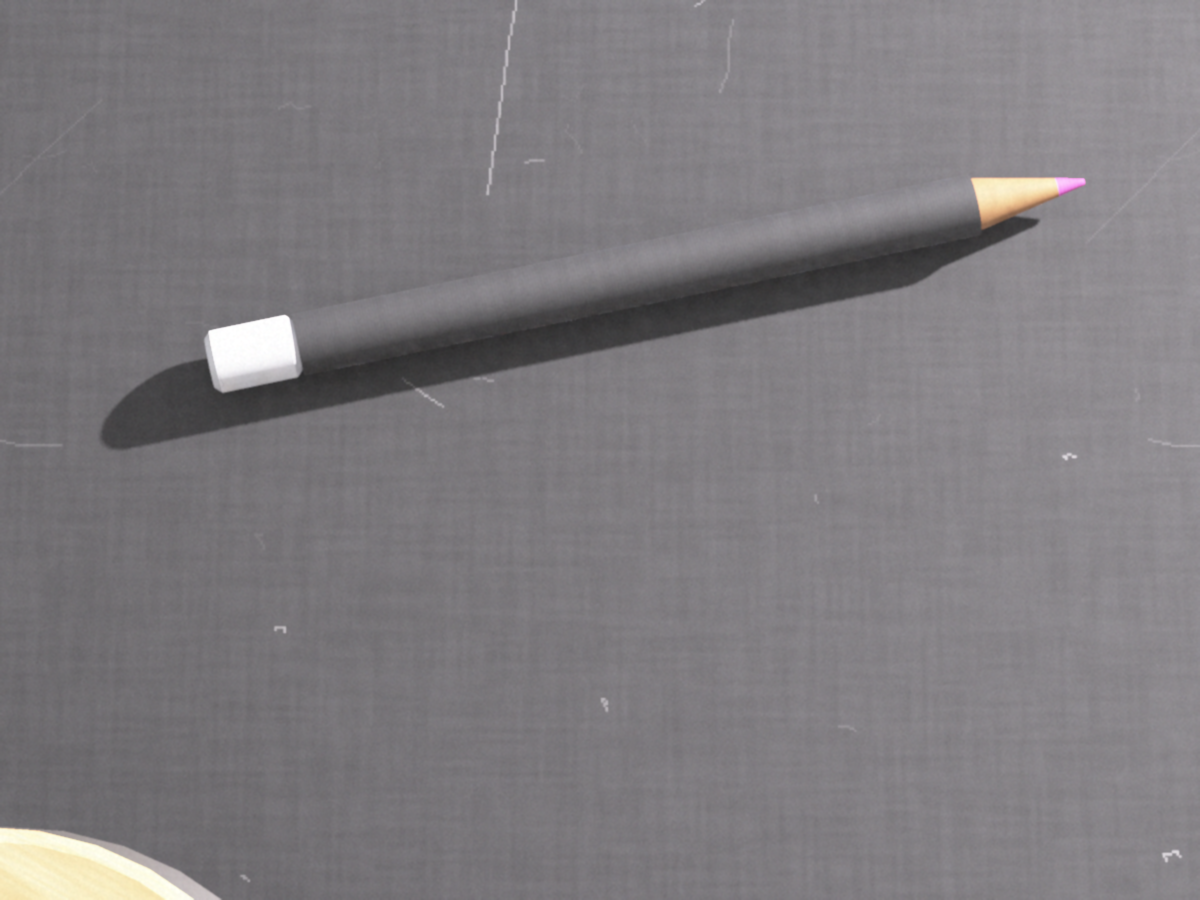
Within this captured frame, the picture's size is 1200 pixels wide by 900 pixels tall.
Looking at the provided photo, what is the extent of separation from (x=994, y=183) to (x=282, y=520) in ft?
0.39

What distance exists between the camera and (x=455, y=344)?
648 millimetres

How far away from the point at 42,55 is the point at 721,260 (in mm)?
112

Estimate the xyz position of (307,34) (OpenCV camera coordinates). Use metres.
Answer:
(-0.046, -0.065, 0.662)

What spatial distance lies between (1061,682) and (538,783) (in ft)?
0.26

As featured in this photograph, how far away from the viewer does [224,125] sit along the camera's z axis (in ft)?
2.16

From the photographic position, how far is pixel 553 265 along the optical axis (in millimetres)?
642

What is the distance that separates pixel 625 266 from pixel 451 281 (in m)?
0.03

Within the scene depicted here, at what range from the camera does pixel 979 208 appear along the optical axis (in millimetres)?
645

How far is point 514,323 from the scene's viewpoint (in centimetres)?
64.2

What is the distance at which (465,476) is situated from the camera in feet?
2.11

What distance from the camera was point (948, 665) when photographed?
63.4 cm

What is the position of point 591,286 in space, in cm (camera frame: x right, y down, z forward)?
(-0.1, -2.5, 64.1)

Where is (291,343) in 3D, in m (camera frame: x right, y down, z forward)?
(-0.047, -0.016, 0.638)

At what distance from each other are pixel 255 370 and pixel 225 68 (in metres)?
0.05

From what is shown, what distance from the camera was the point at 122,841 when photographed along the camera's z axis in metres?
0.63

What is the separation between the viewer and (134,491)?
642 mm
